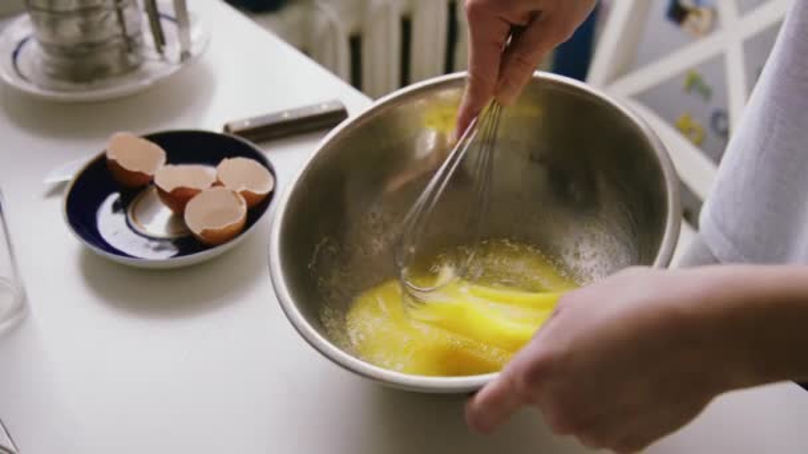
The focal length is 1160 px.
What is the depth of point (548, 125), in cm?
81.3
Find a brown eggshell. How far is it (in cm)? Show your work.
Location: (182, 183)
Edge pixels: (157, 194), (214, 171)
Size in pixels = √((214 − 157)² + (194 − 171)²) = 61 px
Actual size ≈ 4.3 cm
Depth = focal length × actual size / size in pixels = 1160 × 4.3 / 61 = 81.8 cm
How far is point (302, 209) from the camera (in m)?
0.750
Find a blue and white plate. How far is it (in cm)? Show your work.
Location: (144, 210)
Edge pixels: (75, 231), (271, 165)
Size in pixels = √((271 − 75)² + (231 − 165)²) = 207 px
Actual size ≈ 14.5 cm
Depth = focal length × actual size / size in pixels = 1160 × 14.5 / 207 = 81.3 cm
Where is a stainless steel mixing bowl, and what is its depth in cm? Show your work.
Location: (537, 201)
Edge pixels: (270, 248), (665, 153)
Size in pixels = √((665 − 270)² + (248 − 153)²) = 406 px
Actual size ≈ 27.9 cm
Depth = focal length × actual size / size in pixels = 1160 × 27.9 / 406 = 79.7 cm
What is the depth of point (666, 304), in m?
0.565
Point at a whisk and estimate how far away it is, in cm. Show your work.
Location: (435, 191)
Edge pixels: (408, 303), (496, 101)
Size in pixels = √((496 − 408)² + (303 − 101)²) = 220 px
Actual size ≈ 15.3 cm
Depth = focal length × actual size / size in pixels = 1160 × 15.3 / 220 = 80.7 cm
